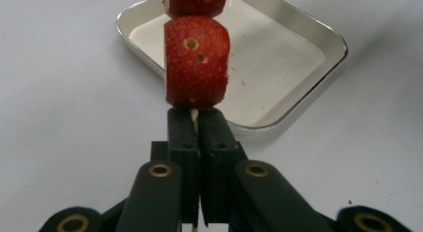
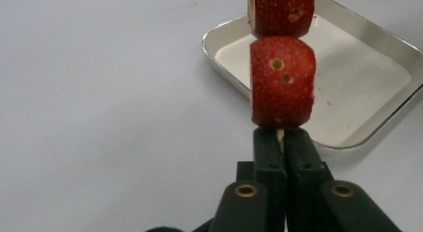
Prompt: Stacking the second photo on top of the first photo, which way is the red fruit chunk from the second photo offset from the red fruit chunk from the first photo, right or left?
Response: right

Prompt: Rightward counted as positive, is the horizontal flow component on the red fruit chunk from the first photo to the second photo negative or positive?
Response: positive

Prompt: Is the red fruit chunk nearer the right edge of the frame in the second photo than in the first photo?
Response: yes

